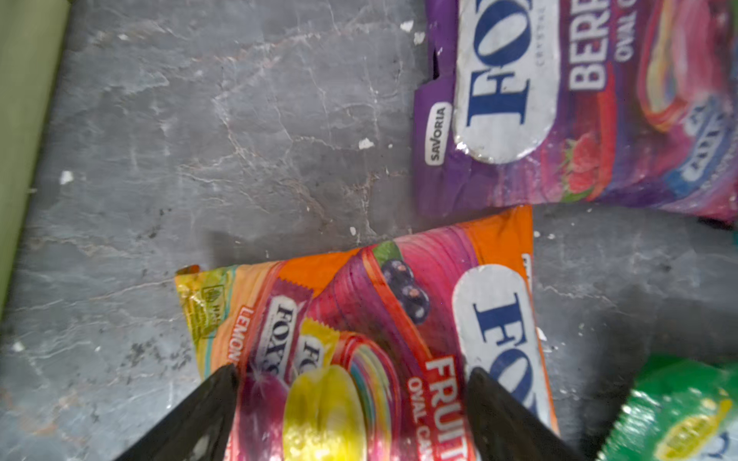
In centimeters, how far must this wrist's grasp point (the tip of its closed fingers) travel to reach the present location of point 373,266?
3.9

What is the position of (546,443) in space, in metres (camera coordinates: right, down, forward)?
(0.044, 0.045, 0.059)

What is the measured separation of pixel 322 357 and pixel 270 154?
0.085m

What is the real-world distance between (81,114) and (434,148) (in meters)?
0.158

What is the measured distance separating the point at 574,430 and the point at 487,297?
0.346 feet

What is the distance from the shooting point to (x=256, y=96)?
0.118 m

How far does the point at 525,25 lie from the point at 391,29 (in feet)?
0.179

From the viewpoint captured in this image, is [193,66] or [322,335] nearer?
[322,335]

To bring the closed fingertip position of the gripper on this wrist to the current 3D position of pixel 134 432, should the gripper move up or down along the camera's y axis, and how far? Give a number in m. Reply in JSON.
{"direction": "down", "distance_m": 0.042}

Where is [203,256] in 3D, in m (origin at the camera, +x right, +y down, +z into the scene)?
(-0.071, 0.011, 0.122)

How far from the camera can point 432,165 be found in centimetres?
11.1

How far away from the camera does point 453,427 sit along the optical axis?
8.4 cm

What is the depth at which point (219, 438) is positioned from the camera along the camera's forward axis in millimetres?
81

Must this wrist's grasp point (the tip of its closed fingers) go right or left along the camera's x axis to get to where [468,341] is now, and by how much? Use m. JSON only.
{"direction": "right", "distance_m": 0.041}

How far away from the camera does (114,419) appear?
125 millimetres

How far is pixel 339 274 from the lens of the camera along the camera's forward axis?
0.319ft

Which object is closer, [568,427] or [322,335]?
[322,335]

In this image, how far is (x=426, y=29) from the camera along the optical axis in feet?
0.391

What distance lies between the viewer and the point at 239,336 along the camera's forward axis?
0.094 metres

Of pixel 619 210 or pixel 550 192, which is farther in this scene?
pixel 619 210

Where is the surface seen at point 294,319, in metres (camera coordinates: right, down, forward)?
(-0.021, 0.030, 0.093)

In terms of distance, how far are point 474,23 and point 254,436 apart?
0.155 m

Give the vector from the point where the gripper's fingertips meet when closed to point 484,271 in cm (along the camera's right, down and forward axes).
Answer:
(5.0, -3.6, 0.2)

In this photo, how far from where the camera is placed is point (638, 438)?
4.29 inches

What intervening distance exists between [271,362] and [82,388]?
0.365 ft
